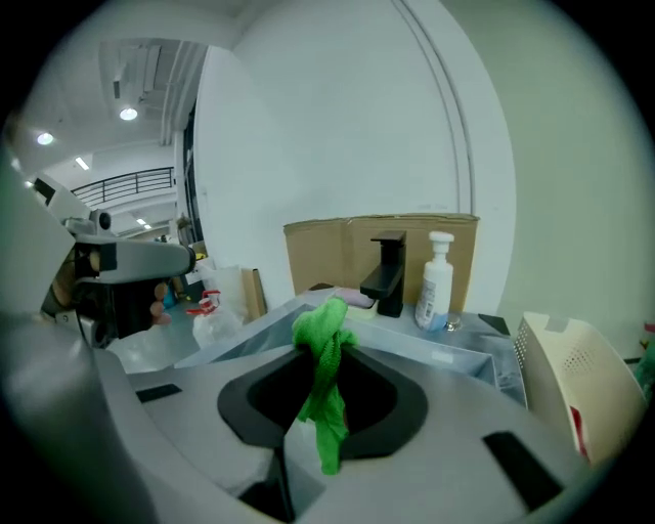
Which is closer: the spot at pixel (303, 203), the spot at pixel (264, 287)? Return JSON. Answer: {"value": "spot at pixel (303, 203)"}
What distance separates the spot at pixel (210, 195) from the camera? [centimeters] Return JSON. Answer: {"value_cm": 115.7}
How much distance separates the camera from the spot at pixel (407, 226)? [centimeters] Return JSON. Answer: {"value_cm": 32.0}
